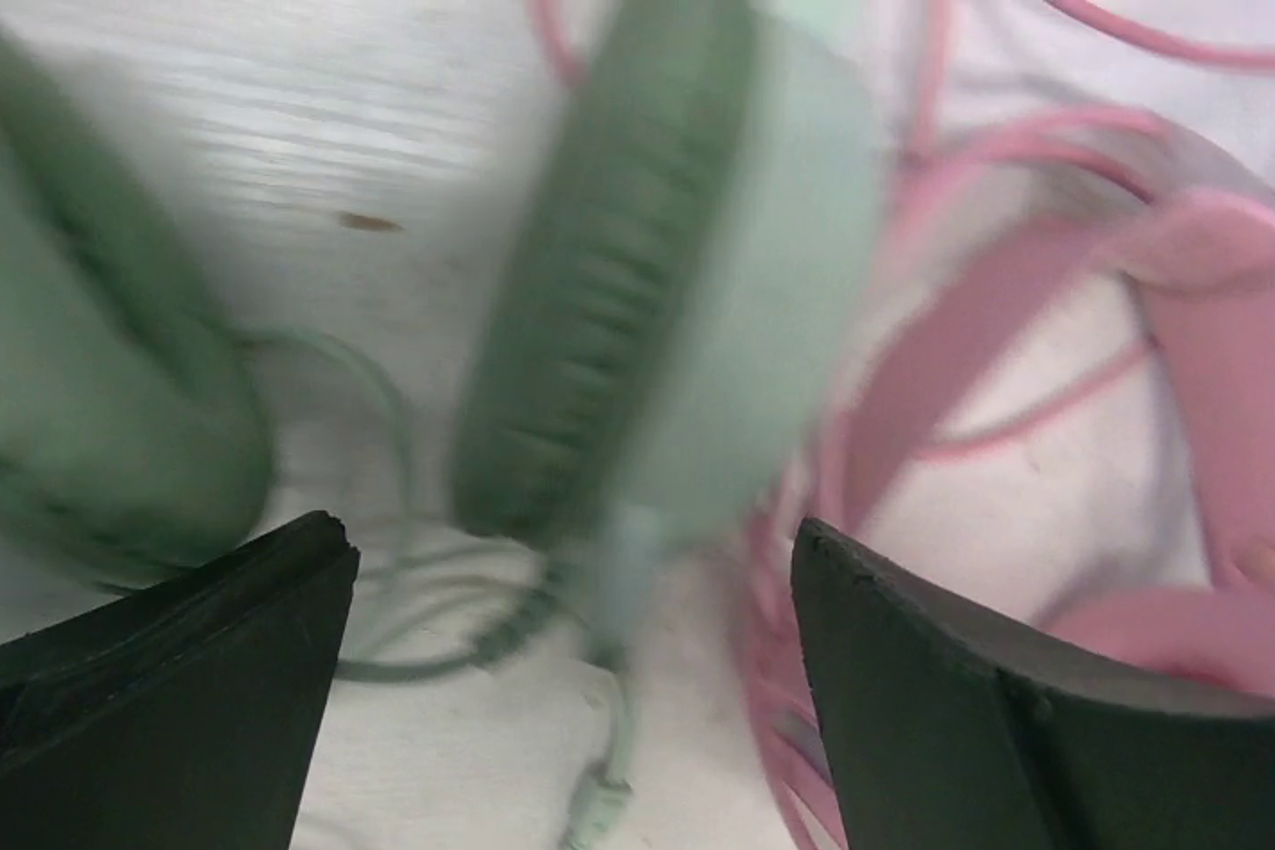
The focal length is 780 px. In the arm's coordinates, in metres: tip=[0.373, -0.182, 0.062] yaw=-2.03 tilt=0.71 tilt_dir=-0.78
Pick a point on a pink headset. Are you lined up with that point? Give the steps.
Pink headset: at (1211, 247)
Going straight down, the gripper lands at: (519, 466)
Gap right in the picture ≈ 0.171 m
Gap up in the picture ≈ 0.056 m
Picture right, in the arm's axes = (cos(yaw), sin(yaw)) = (cos(-2.03), sin(-2.03)) = (-0.443, -0.896)
Picture up, in the arm's axes = (-sin(yaw), cos(yaw)) = (0.896, -0.443)
Move = gap right × picture right + gap up × picture up = 0.171 × (-0.443, -0.896) + 0.056 × (0.896, -0.443) = (-0.026, -0.178) m
Target = tip + move = (0.373, -0.182) + (-0.026, -0.178) = (0.347, -0.360) m
Length of the move = √((-0.026)² + (-0.178)²) = 0.180 m
Lined up (within 0.02 m)? 0.180 ≥ 0.02, so no
